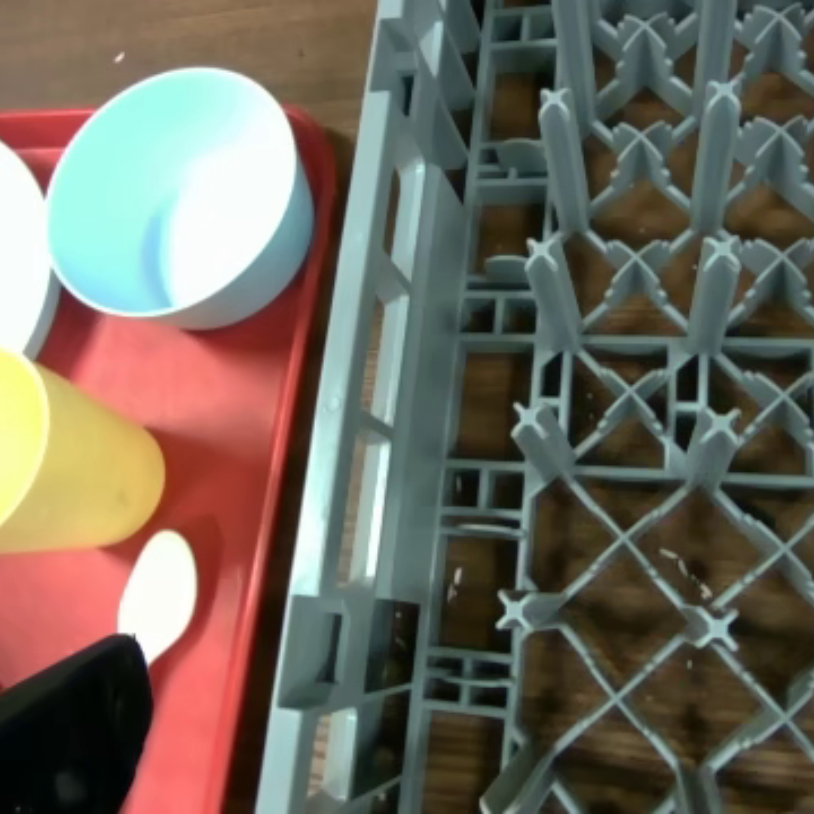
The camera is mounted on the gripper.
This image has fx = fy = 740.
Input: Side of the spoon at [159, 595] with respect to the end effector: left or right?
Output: For the spoon at [159, 595], it's left.
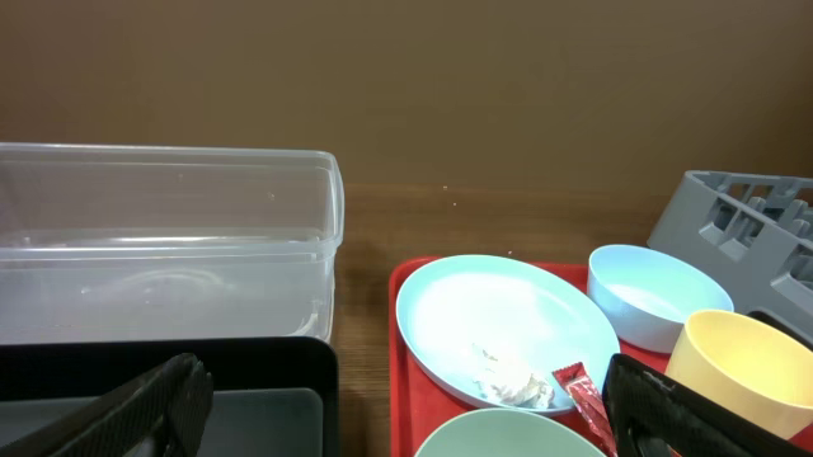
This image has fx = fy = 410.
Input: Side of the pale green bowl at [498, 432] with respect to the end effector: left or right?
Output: For the pale green bowl at [498, 432], it's right.
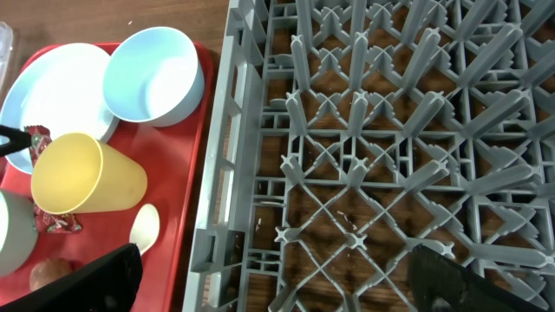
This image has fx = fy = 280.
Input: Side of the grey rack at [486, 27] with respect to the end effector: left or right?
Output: For the grey rack at [486, 27], it's right.
